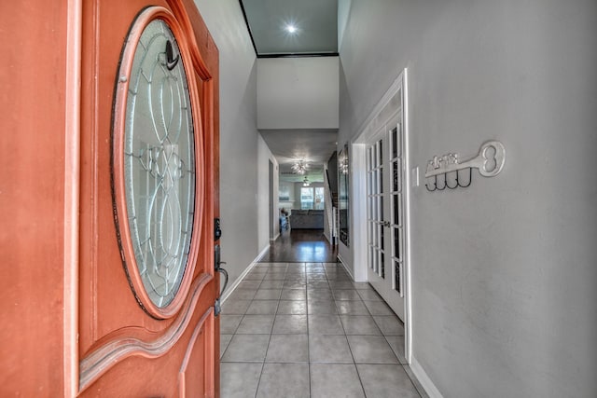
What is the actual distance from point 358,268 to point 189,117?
3083mm

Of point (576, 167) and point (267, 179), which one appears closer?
point (576, 167)

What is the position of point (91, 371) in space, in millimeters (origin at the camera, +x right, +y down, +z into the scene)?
(-396, 330, 493)

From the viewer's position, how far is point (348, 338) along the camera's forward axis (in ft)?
6.97

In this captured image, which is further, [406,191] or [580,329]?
[406,191]

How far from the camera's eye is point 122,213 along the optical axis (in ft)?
2.00

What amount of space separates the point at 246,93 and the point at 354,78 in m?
1.72

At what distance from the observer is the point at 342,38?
416 centimetres

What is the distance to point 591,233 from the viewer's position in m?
0.70

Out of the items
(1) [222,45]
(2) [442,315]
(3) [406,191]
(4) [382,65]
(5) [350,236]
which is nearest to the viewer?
(2) [442,315]

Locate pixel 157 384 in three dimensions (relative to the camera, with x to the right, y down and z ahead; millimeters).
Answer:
(-394, 518, 719)

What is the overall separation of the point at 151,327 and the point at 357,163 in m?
3.27

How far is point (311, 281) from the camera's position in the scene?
3.62 metres

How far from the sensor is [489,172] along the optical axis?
3.34 feet

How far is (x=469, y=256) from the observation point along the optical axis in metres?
1.14

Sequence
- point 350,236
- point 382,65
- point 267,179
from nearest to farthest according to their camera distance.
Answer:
1. point 382,65
2. point 350,236
3. point 267,179

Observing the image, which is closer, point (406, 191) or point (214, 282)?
point (214, 282)

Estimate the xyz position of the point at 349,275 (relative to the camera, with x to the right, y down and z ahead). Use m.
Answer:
(0.76, 1.14, 3.83)

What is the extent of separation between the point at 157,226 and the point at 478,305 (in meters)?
1.30

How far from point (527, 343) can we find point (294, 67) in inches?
203

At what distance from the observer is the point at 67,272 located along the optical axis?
17.8 inches

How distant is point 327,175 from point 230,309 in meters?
5.96

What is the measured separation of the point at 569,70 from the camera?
2.41 ft
